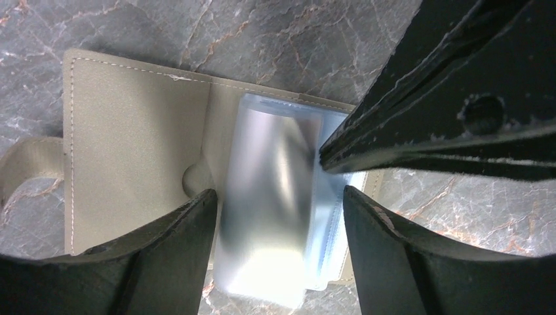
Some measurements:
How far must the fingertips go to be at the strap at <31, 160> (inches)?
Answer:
5 in
